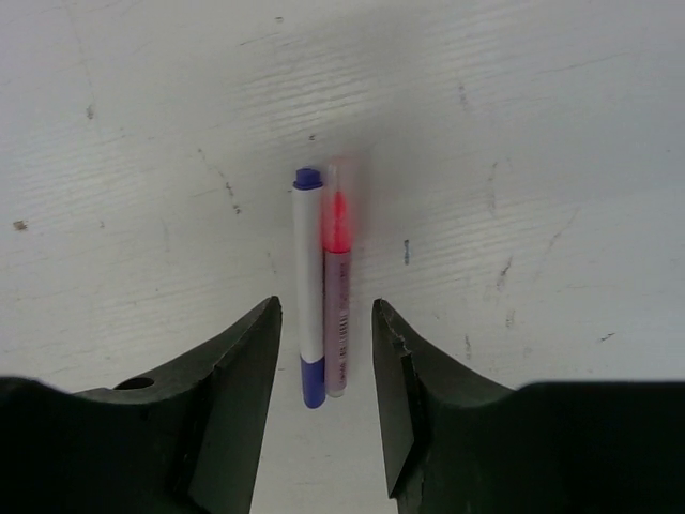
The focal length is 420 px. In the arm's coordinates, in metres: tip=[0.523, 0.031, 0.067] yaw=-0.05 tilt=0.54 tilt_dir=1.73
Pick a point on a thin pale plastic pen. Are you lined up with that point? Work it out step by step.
Thin pale plastic pen: pixel (336, 218)
Where the gripper would land: (339, 268)
Offset right in the image ~ -0.002 m
Offset up in the image ~ 0.022 m
Image right, in the arm's axes = (cos(yaw), sin(yaw)) = (cos(-0.05), sin(-0.05)) = (0.999, -0.050)
Image up, in the arm's axes = (-sin(yaw), cos(yaw)) = (0.050, 0.999)
Move = offset right * image right + offset up * image up = -0.002 * (0.999, -0.050) + 0.022 * (0.050, 0.999) = (-0.001, 0.022) m
Target = tip + move = (0.523, 0.031) + (-0.001, 0.022) = (0.522, 0.053) m
Distance to move = sqrt((-0.001)**2 + 0.022**2) = 0.022 m
Lined up (within 0.02 m)? 0.022 >= 0.02, so no
